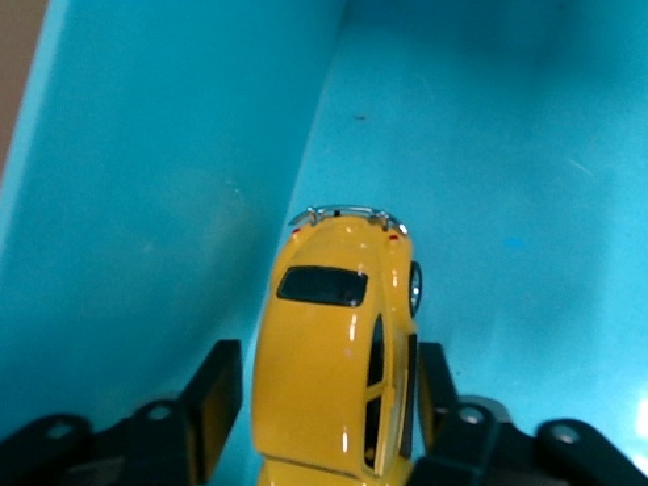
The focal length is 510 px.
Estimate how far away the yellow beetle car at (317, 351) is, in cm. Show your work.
True size ≈ 4.6 cm
Edge pixels: (257, 348), (416, 357)
Size in the image = √((416 - 257)² + (357 - 348)²) = 159 px
Depth = focal length × true size / size in the image = 510 × 4.6 / 159 = 14.8 cm
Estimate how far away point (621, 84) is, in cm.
16.2
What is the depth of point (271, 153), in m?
0.173
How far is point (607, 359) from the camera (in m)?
0.157
